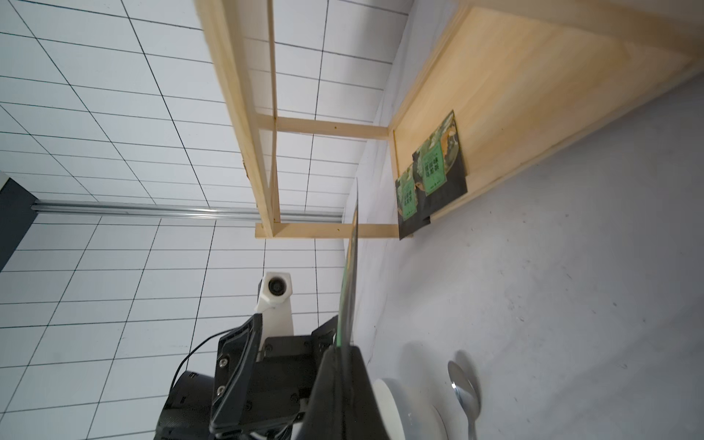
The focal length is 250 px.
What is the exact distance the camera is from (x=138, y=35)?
422 mm

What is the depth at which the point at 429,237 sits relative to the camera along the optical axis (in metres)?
0.33

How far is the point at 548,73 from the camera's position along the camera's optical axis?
16.6 centimetres

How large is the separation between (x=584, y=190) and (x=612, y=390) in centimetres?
11.1

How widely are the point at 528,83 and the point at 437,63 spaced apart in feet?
0.46

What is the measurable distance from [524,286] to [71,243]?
1.06 metres

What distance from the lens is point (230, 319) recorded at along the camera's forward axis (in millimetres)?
691

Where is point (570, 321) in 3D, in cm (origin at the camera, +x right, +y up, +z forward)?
(15.3, -6.3, 16.3)

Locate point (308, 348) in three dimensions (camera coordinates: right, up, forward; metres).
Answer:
(-0.031, -0.114, 0.233)

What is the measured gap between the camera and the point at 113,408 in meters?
0.55

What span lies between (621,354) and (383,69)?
51.6cm

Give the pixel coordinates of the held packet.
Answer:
(351, 267)

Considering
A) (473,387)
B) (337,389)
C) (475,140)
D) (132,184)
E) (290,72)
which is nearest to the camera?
(337,389)

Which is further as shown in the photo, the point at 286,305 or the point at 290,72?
the point at 290,72

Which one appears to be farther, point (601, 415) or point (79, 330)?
point (79, 330)

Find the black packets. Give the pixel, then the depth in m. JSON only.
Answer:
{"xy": [438, 167], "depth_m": 0.270}

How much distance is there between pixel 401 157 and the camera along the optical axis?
0.37 m

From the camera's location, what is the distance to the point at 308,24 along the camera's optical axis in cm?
43.3

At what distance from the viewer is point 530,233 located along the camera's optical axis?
0.19 m
